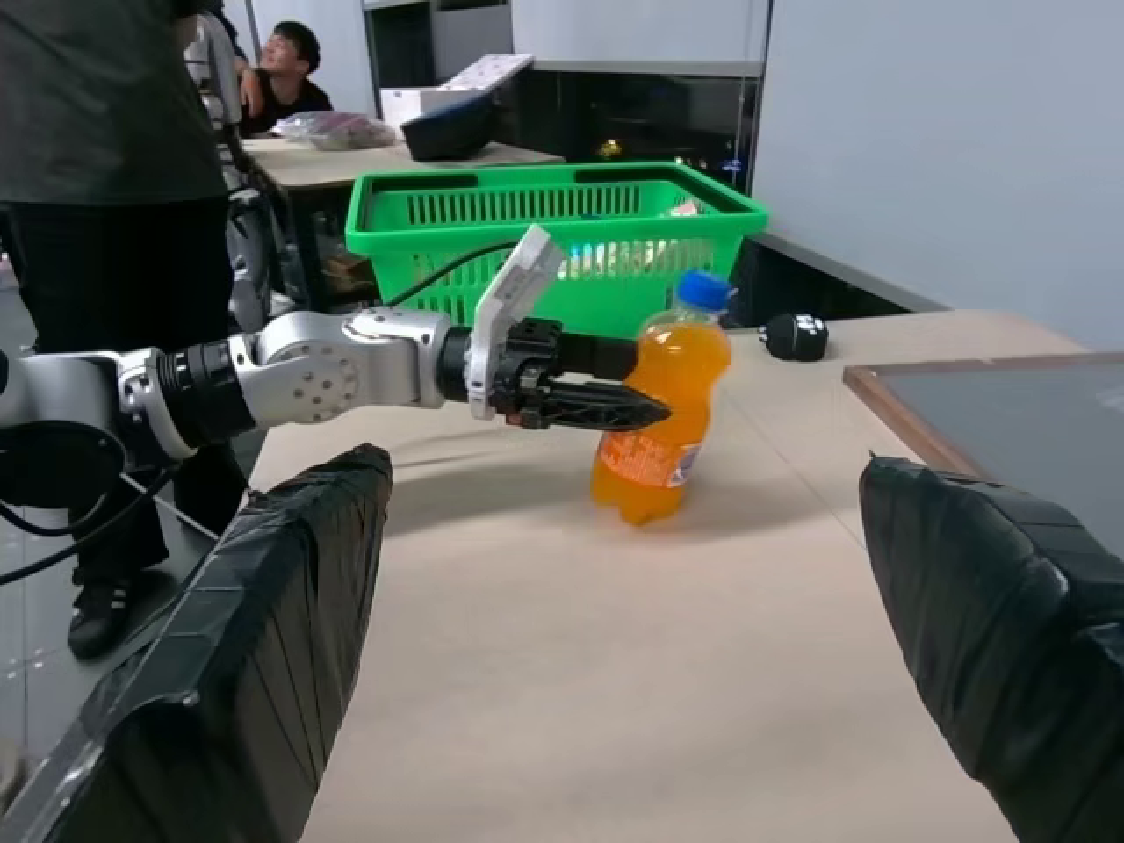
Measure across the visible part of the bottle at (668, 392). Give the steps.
Actual size ≈ 14.9 cm
Edges: (624, 518), (710, 277)
Size in pixels = √((710 − 624)² + (518 − 277)²) = 256 px
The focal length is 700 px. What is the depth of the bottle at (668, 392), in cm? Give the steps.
Depth = focal length × actual size ÷ size in pixels = 700 × 14.9 ÷ 256 = 40.7 cm
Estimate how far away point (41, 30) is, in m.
0.911
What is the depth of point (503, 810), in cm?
27.0
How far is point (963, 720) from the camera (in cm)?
7.7
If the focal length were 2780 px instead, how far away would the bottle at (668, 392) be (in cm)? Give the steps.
Depth = focal length × actual size ÷ size in pixels = 2780 × 14.9 ÷ 256 = 161.8 cm
